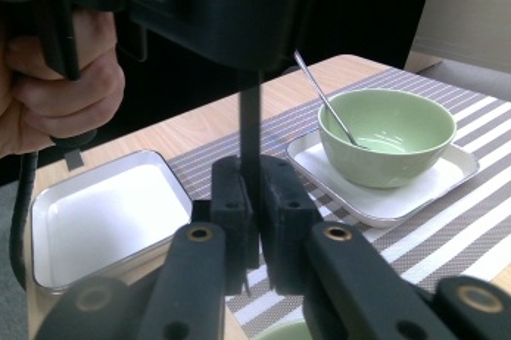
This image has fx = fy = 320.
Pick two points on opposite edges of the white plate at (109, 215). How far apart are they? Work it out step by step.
Physical size ≈ 15.2 cm
Edges: (33, 250), (182, 189)
Size in pixels = √((182 − 33)² + (250 − 189)²) = 161 px
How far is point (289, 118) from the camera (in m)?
0.458
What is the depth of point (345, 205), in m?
0.304
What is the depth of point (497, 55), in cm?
128.6
